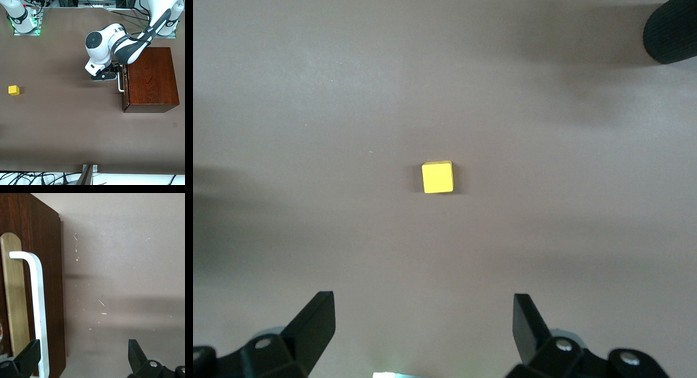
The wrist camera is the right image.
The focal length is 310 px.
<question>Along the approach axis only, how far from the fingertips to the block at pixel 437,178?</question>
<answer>roughly 36.9 centimetres</answer>
